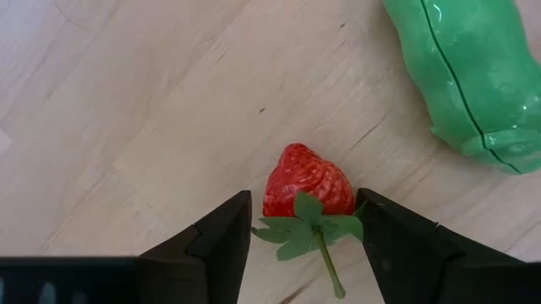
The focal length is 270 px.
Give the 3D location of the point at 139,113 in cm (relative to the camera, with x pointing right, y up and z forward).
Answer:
(-5.8, 1.8, 11.8)

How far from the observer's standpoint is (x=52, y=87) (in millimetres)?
123

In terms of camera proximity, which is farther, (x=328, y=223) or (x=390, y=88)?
(x=390, y=88)

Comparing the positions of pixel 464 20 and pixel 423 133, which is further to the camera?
pixel 423 133

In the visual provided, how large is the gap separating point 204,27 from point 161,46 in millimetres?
20

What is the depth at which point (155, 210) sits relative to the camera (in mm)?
117

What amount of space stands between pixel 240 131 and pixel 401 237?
0.070m

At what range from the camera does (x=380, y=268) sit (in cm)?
7.6

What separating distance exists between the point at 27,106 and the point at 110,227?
0.225 ft

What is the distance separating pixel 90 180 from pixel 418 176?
138mm

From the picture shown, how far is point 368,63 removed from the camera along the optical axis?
0.348ft

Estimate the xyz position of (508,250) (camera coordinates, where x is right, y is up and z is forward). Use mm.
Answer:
(87, -35, 100)

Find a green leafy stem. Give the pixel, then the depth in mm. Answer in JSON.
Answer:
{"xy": [308, 208], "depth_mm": 80}

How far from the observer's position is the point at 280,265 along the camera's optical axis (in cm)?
11.1

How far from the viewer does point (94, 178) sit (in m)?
0.121

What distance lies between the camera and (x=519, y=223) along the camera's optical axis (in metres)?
0.099

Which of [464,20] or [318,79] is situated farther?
[318,79]

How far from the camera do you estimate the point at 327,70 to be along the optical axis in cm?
10.8
